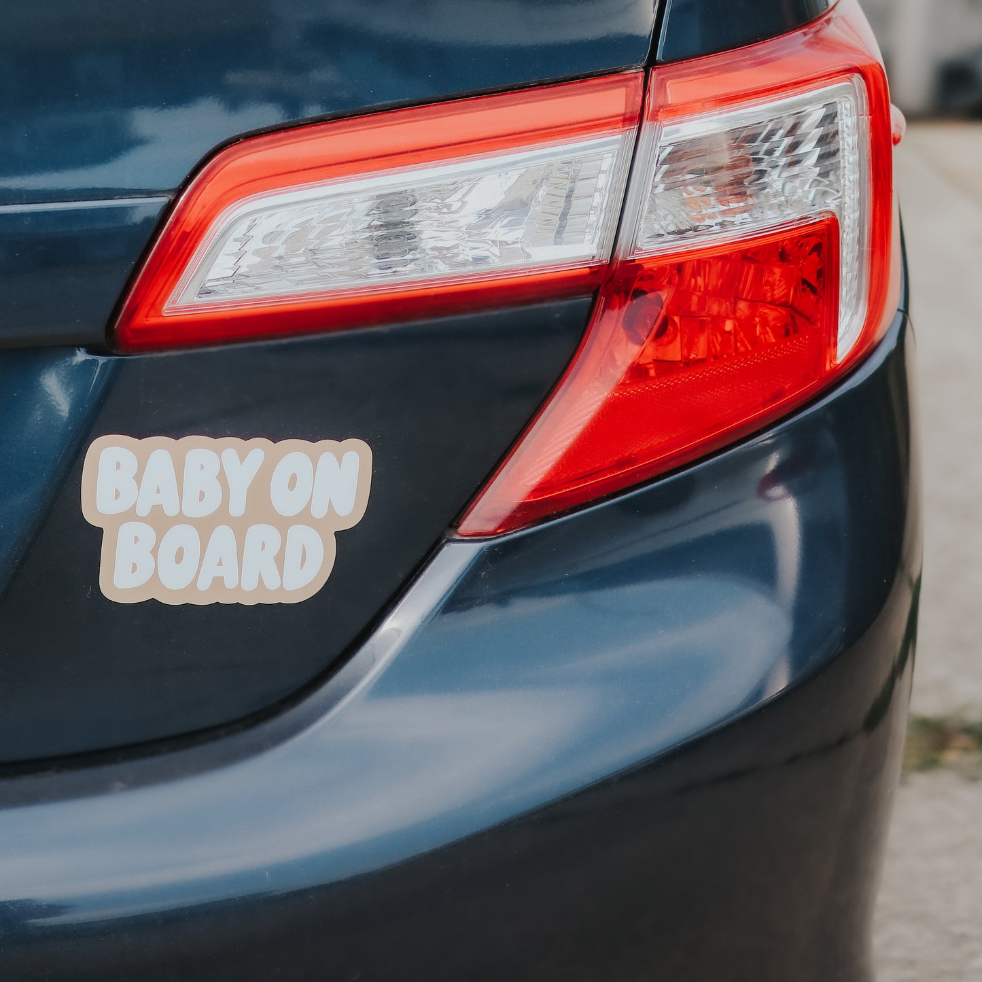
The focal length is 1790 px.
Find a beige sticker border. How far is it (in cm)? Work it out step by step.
Position in the image: (223, 514)
Edges: (90, 522), (366, 503)
Size in the image = √((366 − 90)² + (522 − 503)²) = 277 px
Real size ≈ 15.9 cm
Distance = focal length × real size ÷ size in the image = 1790 × 15.9 ÷ 277 = 102.7 cm
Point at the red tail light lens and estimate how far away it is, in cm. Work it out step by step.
Position in the image: (394, 217)
Edges: (127, 300), (629, 154)
Size in the image = √((629 − 127)² + (300 − 154)²) = 523 px
Real size ≈ 29.1 cm
Distance = focal length × real size ÷ size in the image = 1790 × 29.1 ÷ 523 = 99.6 cm
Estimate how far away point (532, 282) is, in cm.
100.6
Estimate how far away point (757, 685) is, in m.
1.030
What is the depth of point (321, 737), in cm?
103.8
